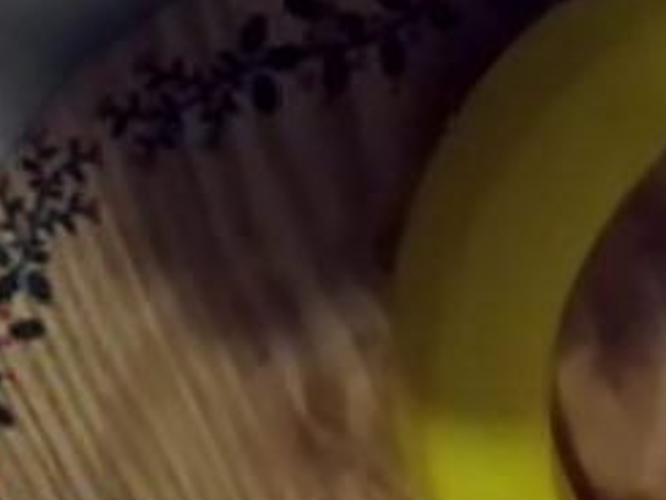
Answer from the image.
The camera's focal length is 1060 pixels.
<question>Tell me how far into the scene the spot at (x=180, y=447) sits, measured from the camera. [centimetres] A rough figure will do.</question>
<answer>23 centimetres.</answer>
<question>I need the depth offset of the spot at (x=330, y=341) relative to the spot at (x=615, y=148), please. [centimetres] A rough figure will do.</question>
<answer>5 centimetres.</answer>
<question>Using depth, how far is the wooden board at (x=213, y=379) from the spot at (x=615, y=148) (centimetres)? A rough figure will do.</question>
<answer>10 centimetres.</answer>
<question>how far between the spot at (x=403, y=248) and the spot at (x=422, y=460)
[centimetres] A rough figure will do.</question>
<answer>4 centimetres.</answer>
<question>If I drew a straight line from the spot at (x=330, y=341) to the spot at (x=9, y=221), how long would it be (centimetres)? A rough figure will do.</question>
<answer>7 centimetres.</answer>
<question>I'd like the distance from the camera to the wooden board at (x=213, y=379). [centimetres] A rough figure will do.</question>
<answer>22 centimetres.</answer>
<question>what is distance between the spot at (x=335, y=330) and the spot at (x=180, y=447)
[centimetres] A rough figure will do.</question>
<answer>4 centimetres.</answer>
<question>What distance separates the spot at (x=403, y=248) from the camera (centimetres)? A rough figure will do.</question>
<answer>19 centimetres.</answer>
